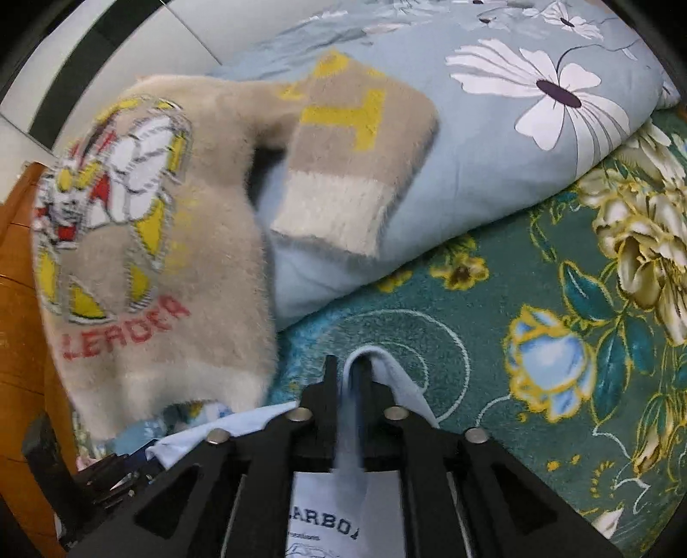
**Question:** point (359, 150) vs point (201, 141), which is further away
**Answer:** It's point (201, 141).

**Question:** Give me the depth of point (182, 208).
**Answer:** Looks like 0.160 metres.

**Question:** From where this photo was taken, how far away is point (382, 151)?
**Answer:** The camera is 0.142 metres from point (382, 151).

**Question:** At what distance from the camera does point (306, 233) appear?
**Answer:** Close to 0.156 metres.

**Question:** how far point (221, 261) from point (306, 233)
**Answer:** It comes to 0.063 metres.

